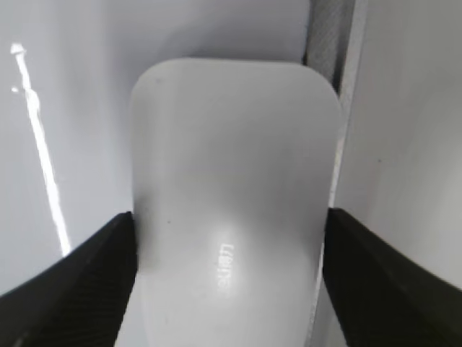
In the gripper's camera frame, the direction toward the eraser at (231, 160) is up.
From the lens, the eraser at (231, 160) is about 10 cm away.
